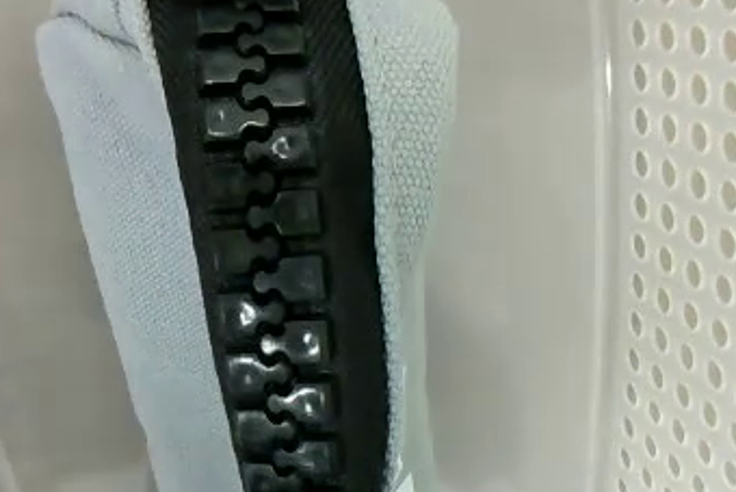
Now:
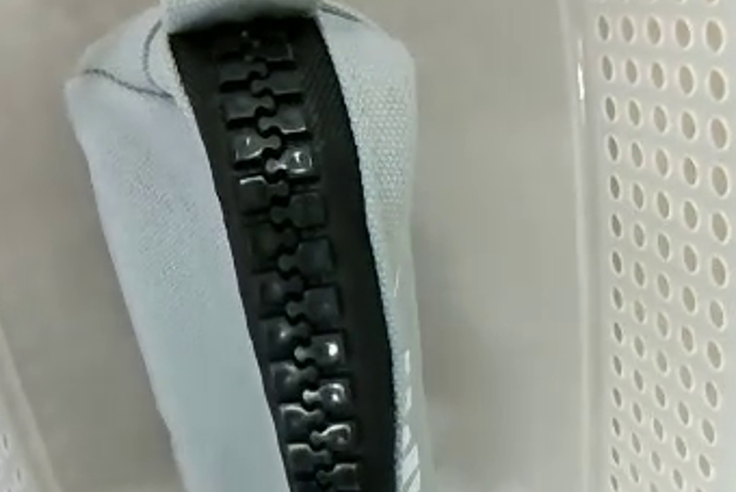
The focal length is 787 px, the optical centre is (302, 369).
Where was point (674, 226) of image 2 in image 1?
[710, 207]
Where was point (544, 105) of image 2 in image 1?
[567, 71]
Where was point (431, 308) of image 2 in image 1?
[436, 290]
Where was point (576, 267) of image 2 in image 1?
[594, 251]
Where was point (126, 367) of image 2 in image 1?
[94, 346]
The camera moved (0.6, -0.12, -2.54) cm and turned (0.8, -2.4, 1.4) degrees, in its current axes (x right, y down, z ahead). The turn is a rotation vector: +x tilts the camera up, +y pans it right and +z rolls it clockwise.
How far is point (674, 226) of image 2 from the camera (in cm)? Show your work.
Match in image 1: (710, 207)
Lens distortion: too large to triangulate
Depth ≈ 19.5 cm
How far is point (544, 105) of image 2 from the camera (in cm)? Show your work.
Match in image 1: (567, 71)
Lens distortion: too large to triangulate
Depth ≈ 21.7 cm
